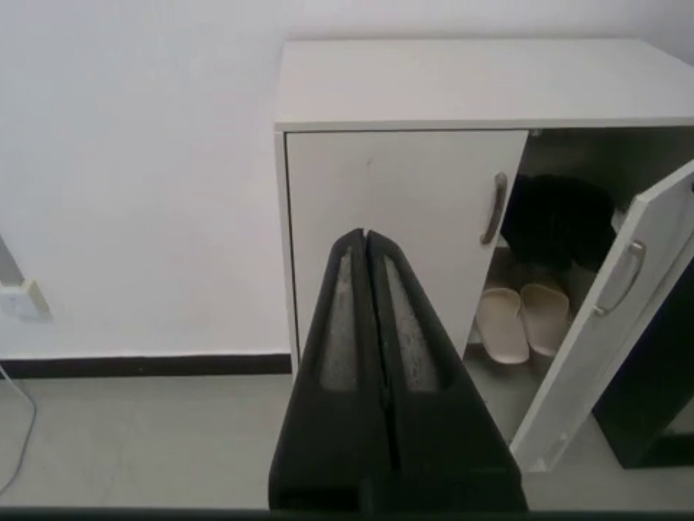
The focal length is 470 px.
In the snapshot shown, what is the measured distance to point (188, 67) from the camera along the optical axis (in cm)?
65.5

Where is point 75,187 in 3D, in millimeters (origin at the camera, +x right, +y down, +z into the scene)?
(-445, -120, 758)

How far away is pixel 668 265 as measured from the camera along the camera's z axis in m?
0.589

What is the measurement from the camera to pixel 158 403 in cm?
102.6

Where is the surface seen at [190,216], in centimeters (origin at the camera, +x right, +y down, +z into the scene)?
(-27.2, -7.6, 80.7)

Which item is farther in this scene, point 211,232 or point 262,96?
point 211,232

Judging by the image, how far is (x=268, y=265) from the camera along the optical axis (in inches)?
35.10

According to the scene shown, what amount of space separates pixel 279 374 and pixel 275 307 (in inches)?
8.26

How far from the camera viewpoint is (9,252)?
0.831 m

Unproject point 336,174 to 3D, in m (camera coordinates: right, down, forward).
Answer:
(-0.012, -0.084, 0.462)

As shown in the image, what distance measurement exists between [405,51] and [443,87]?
13.4cm

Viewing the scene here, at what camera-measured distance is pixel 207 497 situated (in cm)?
88.3

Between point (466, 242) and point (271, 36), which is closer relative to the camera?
point (466, 242)

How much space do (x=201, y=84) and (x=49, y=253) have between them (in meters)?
0.443

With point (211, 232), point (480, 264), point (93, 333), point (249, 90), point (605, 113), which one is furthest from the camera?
point (93, 333)

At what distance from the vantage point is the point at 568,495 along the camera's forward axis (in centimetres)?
93.1

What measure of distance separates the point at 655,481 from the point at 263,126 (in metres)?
1.013

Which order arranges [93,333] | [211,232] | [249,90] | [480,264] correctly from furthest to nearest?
1. [93,333]
2. [211,232]
3. [249,90]
4. [480,264]

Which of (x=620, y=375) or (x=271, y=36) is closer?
(x=271, y=36)

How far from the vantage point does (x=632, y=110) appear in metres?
0.472

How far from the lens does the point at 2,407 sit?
1.004 m

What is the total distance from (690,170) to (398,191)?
0.270 metres

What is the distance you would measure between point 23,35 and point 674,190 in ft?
2.581
